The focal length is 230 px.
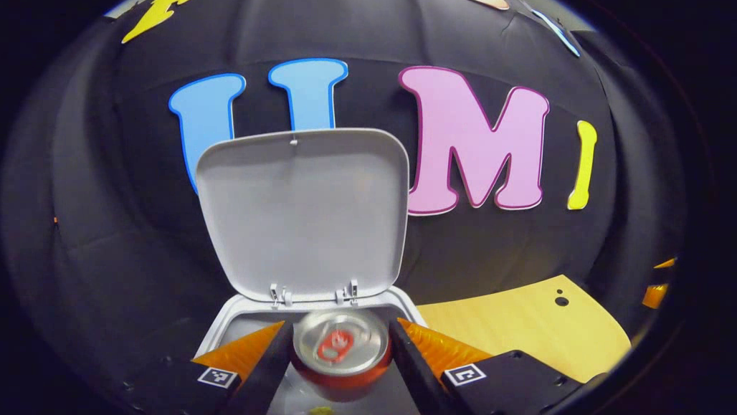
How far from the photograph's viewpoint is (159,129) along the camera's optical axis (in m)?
0.278

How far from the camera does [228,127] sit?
31.1 cm

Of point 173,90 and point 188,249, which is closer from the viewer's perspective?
point 173,90

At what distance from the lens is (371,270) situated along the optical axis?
24.4cm

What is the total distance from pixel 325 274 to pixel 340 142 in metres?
0.154

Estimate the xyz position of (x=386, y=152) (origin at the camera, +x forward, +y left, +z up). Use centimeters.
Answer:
(19.5, -1.7, 5.5)

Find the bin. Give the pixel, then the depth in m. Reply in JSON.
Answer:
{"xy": [226, 322], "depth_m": 0.183}

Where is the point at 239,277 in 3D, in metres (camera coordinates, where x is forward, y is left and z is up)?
(0.213, 0.140, -0.088)

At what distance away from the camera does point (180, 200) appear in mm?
343

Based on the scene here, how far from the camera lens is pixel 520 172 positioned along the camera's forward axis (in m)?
0.416

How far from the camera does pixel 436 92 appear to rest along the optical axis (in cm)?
34.2

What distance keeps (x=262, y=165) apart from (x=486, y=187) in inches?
16.11

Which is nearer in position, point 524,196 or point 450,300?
point 524,196

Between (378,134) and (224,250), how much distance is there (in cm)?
19.5

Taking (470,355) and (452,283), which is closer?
(470,355)

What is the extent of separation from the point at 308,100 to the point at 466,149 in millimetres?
290

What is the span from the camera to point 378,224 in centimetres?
22.3

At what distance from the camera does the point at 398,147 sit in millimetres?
194
